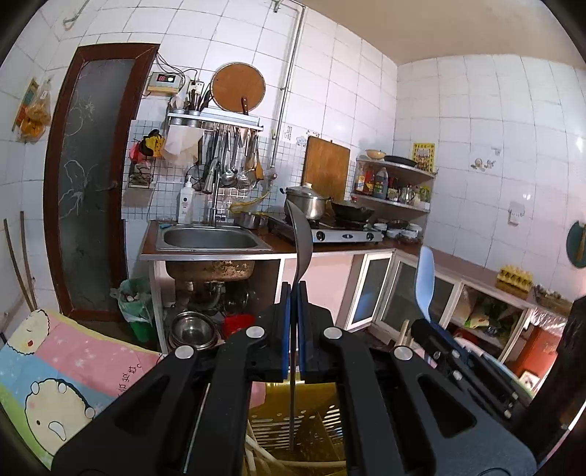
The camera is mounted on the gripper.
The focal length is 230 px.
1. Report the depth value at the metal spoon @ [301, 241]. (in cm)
From where the picture was taken, the metal spoon @ [301, 241] is about 13.9 centimeters away.
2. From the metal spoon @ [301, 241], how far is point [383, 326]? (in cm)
The metal spoon @ [301, 241] and point [383, 326] sit about 171.6 centimeters from each other.
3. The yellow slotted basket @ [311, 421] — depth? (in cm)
The distance from the camera to the yellow slotted basket @ [311, 421] is 16.5 centimeters.
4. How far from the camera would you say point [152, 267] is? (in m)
From where the picture was taken, point [152, 267] is about 0.730 meters away.
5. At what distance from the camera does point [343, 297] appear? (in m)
Measured from the camera, point [343, 297] is 1.454 meters away.
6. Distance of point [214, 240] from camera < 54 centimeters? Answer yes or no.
No.
